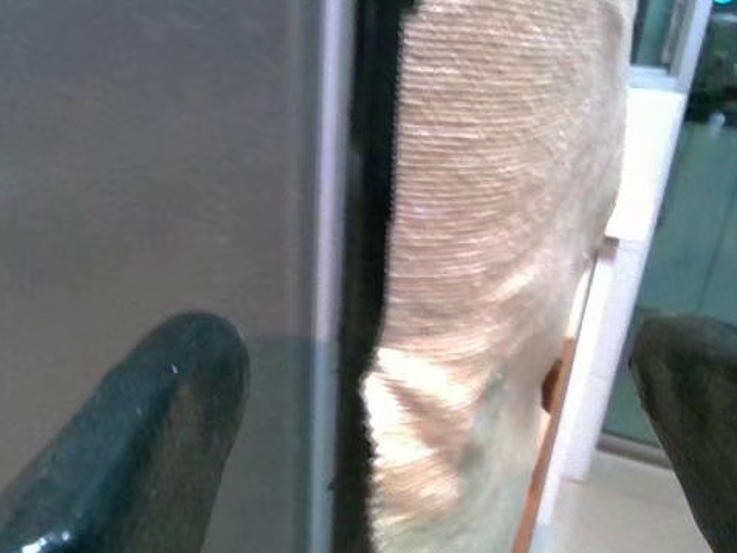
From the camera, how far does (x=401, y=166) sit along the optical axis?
12.6cm

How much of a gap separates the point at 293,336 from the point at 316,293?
0.46 inches

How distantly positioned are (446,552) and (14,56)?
0.177 meters

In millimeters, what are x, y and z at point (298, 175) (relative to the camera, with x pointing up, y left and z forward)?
(20, 14, 126)

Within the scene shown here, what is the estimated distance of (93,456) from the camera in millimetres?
63

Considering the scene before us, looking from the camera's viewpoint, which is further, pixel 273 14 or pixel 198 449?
pixel 273 14

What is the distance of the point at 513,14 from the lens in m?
0.119

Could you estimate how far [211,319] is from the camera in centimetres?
9.4

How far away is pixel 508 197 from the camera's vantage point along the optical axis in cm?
13.9

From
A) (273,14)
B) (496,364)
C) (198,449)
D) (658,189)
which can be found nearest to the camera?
(198,449)

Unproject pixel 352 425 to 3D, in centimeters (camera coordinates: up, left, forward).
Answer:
(-3.6, 0.4, 15.3)

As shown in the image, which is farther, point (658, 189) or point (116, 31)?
point (658, 189)

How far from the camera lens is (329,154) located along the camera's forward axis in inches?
4.86

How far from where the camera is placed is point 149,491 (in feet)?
0.214

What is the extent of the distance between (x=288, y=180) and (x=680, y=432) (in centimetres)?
8.2

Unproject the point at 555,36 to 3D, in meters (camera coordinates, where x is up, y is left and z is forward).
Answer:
(0.050, -0.039, 0.130)

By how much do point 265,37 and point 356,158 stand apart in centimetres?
2.8

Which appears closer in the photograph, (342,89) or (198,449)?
(198,449)

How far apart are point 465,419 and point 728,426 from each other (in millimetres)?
98

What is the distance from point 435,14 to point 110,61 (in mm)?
64

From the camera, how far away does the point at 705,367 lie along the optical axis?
0.263 feet

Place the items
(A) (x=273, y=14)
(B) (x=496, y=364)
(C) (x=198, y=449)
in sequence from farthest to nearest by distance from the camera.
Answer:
(B) (x=496, y=364) > (A) (x=273, y=14) > (C) (x=198, y=449)

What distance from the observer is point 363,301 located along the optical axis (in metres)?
0.139
